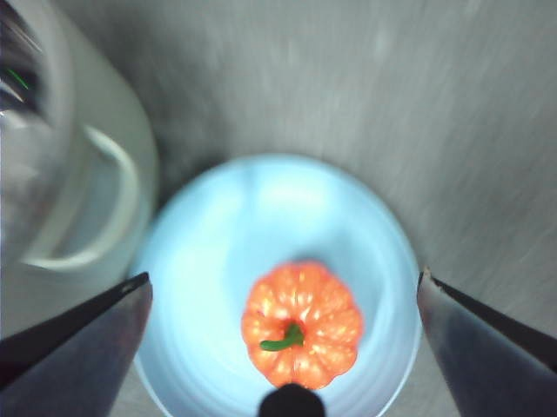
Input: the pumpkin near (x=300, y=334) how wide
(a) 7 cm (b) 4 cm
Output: a
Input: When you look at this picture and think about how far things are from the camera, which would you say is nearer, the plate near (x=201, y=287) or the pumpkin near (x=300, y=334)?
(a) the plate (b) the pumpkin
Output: b
